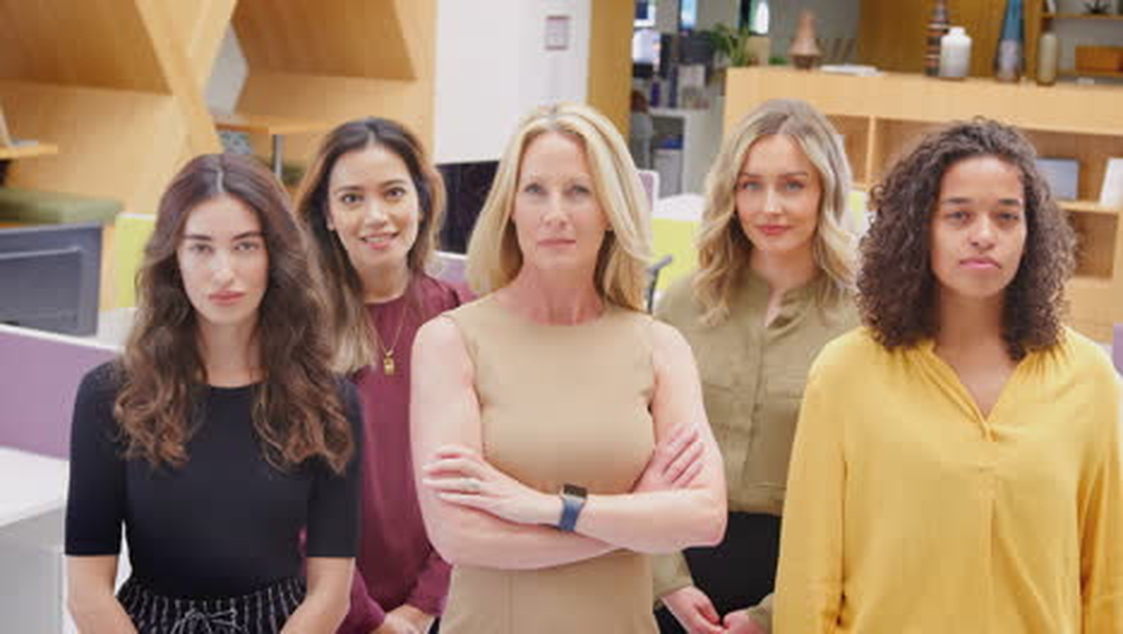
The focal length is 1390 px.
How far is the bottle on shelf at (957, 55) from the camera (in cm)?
759.8
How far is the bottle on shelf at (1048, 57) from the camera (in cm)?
765.2
